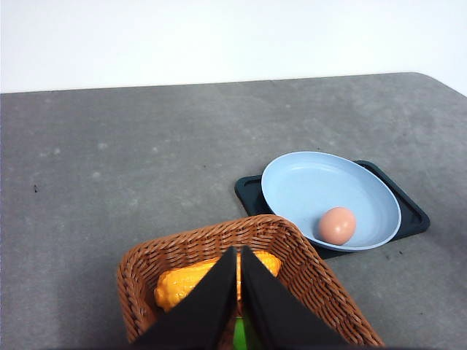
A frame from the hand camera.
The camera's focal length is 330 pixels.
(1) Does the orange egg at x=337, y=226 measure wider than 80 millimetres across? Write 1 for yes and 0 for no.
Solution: 0
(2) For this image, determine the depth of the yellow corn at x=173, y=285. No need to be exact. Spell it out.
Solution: Three hundred five millimetres.
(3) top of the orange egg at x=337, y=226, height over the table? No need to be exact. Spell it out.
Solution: Thirty-nine millimetres.
